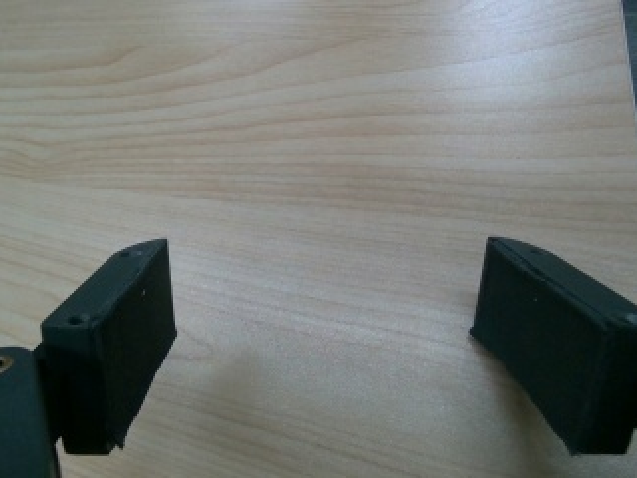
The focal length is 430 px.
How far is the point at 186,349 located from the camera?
119mm

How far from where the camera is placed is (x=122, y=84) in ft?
0.630

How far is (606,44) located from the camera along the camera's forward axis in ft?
0.509

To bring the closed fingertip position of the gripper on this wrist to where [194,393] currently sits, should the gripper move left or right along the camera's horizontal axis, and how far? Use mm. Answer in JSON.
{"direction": "left", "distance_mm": 34}

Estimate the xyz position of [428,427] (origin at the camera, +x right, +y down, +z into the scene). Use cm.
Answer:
(2.5, 4.3, 10.0)

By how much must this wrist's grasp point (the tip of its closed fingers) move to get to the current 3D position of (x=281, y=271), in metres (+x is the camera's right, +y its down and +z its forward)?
(-0.012, 0.001, 0.015)

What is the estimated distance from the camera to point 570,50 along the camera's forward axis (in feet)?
0.514

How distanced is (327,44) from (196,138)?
69 mm

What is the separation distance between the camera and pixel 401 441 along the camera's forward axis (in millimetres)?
100

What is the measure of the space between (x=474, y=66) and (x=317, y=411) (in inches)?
5.15

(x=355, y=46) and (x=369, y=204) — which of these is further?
(x=355, y=46)

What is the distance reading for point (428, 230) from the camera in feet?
0.419

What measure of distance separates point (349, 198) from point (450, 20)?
3.70 inches

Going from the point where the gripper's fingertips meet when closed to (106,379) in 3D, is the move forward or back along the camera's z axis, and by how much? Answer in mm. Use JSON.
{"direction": "back", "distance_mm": 48}

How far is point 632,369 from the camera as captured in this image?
64 millimetres

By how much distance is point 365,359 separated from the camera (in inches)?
4.35

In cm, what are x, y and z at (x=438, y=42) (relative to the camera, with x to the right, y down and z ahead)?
(4.6, -7.6, 17.0)

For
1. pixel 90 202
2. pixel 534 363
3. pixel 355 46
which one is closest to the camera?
pixel 534 363

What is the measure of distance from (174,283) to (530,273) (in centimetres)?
9.8

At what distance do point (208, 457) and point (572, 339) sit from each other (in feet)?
0.275

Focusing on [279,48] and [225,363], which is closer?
[225,363]

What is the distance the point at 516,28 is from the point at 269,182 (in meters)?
0.111

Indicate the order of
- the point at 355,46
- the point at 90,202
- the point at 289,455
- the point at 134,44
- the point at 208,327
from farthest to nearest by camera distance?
the point at 134,44 → the point at 355,46 → the point at 90,202 → the point at 208,327 → the point at 289,455

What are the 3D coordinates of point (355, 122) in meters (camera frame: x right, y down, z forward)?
(0.013, -0.042, 0.155)

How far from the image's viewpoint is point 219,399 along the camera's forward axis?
0.363 ft

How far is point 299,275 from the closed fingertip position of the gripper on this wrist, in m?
0.015
